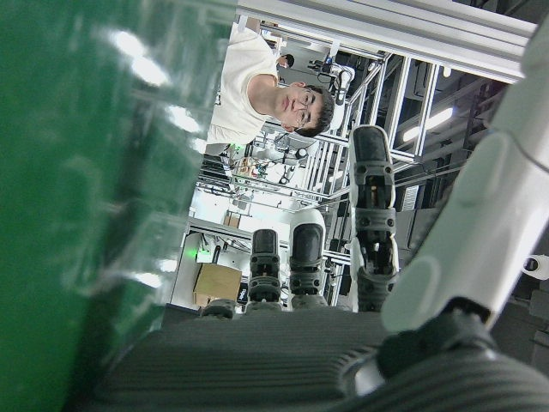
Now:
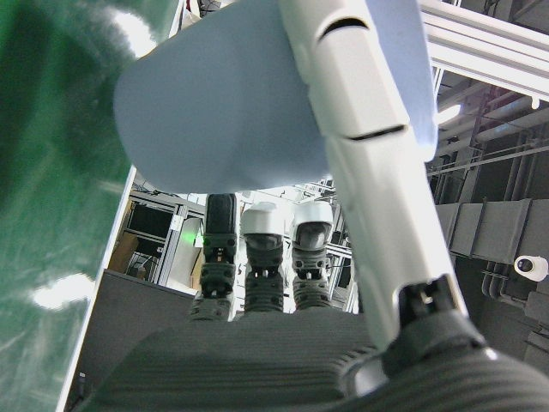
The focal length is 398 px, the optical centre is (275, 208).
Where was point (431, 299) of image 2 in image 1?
on the gripper
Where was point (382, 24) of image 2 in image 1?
out of view
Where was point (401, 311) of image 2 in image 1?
on the gripper
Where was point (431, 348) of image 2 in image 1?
on the gripper
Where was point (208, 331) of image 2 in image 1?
on the gripper
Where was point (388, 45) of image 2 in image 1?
out of view
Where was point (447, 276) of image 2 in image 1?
on the gripper
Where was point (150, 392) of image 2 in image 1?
on the gripper
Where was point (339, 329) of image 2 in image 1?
on the gripper
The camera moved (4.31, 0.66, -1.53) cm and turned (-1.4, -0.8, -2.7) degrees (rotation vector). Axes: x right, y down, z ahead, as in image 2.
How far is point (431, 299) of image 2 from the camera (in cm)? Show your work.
Same point in image 1: it moves with the camera, so can't triangulate
Depth ≈ 7.2 cm
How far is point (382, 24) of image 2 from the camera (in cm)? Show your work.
Same point in image 1: out of view, so can't triangulate
Depth ≈ 10.7 cm
